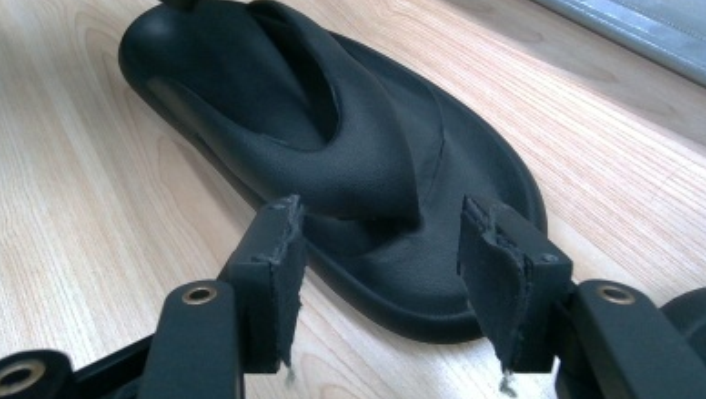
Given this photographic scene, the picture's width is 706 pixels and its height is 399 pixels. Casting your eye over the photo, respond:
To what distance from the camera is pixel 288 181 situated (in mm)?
165

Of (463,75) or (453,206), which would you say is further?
(463,75)

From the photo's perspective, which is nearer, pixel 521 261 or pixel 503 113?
pixel 521 261

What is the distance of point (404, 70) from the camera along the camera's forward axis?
21.7 cm

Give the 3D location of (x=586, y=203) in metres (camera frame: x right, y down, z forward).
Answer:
(0.111, 0.002, 0.187)

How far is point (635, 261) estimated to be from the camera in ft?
0.559

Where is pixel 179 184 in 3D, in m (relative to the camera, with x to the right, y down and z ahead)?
(-0.097, -0.008, 0.218)

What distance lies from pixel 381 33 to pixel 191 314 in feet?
0.796

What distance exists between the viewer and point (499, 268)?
0.266 ft

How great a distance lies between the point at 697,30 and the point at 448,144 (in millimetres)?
171

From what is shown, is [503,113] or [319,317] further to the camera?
[503,113]

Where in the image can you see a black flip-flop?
(330,124)

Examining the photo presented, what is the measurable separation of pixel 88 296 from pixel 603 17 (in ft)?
1.081

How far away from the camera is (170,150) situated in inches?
9.13

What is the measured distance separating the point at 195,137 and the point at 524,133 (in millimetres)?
178

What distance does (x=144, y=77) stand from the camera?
230 millimetres

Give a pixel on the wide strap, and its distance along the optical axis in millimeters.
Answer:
(366, 152), 159 millimeters

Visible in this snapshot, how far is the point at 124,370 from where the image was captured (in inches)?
2.60

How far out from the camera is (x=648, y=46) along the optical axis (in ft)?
0.742
